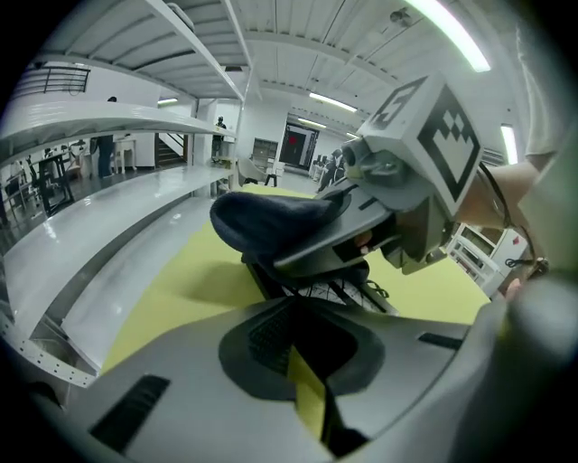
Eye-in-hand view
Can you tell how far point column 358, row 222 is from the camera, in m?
0.097 meters

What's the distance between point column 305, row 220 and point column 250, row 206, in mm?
48 millimeters

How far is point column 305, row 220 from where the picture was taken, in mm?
115 millimeters

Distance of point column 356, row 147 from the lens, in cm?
10.8 centimeters

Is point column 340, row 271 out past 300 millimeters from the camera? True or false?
False

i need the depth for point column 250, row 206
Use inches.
4.4 inches

